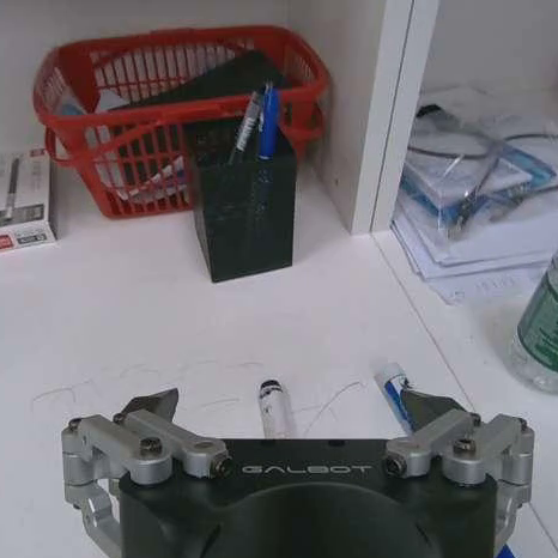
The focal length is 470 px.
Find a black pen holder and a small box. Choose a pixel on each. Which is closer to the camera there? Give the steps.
Black pen holder: pixel (242, 198), depth ≈ 34.5 cm
Small box: pixel (18, 214), depth ≈ 42.6 cm
Comparison: 34.5 < 42.6
Closer to the camera: black pen holder
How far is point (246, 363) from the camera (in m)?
0.340
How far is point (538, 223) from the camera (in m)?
0.422
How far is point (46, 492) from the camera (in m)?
0.278
